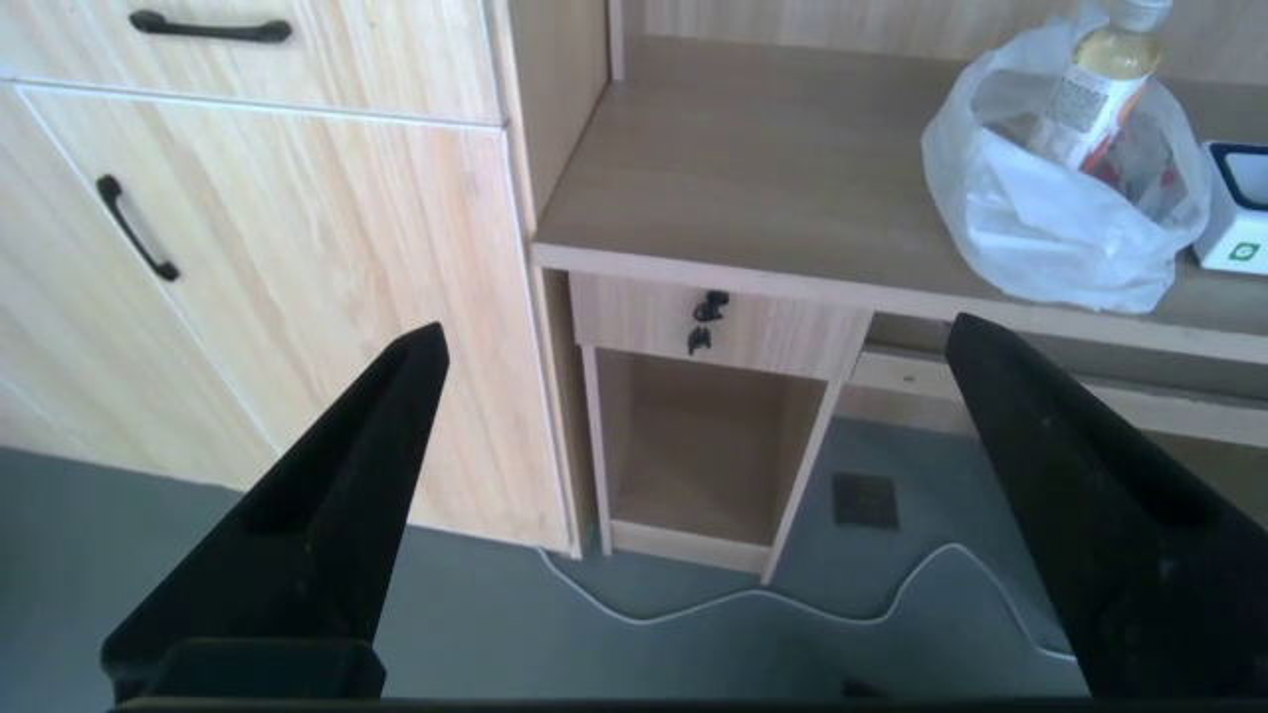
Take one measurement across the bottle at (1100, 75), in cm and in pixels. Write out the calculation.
True size ≈ 6.4 cm
Edge pixels: (1072, 61), (1139, 95)
Size in pixels = √((1139 - 1072)² + (95 - 61)²) = 75 px
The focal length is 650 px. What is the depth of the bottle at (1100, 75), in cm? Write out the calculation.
Depth = focal length · true size / size in pixels = 650 · 6.4 / 75 = 55.5 cm
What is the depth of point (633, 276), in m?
0.580
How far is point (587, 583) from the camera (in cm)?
105.0
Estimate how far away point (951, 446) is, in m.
1.200
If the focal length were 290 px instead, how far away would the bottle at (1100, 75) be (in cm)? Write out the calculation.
Depth = focal length · true size / size in pixels = 290 · 6.4 / 75 = 24.7 cm
